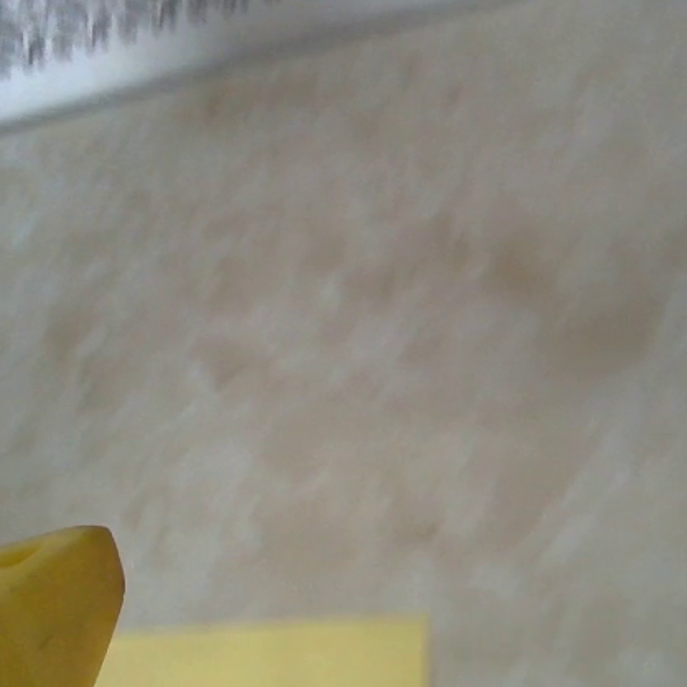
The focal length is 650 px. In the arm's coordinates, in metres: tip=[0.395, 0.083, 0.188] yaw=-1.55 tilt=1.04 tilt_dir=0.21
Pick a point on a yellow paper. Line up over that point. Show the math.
Yellow paper: at (371, 661)
Spot straight below the gripper: (584, 652)
Error right in the picture ≈ -0.084 m
Error up in the picture ≈ -0.001 m
Picture right, in the arm's axes = (cos(yaw), sin(yaw)) = (cos(-1.55), sin(-1.55)) = (0.021, -1.000)
Picture up, in the arm's axes = (-sin(yaw), cos(yaw)) = (1.000, 0.021)
Move = error right * picture right + error up * picture up = -0.084 * (0.021, -1.000) + (-0.001) * (1.000, 0.021) = (-0.003, 0.084) m
New position = tip + move = (0.395, 0.083) + (-0.003, 0.084) = (0.392, 0.167) m
Length of the move = sqrt((-0.003)^2 + 0.084^2) = 0.084 m
Lined up before moving (within 0.02 m)? 0.084 >= 0.02, so no
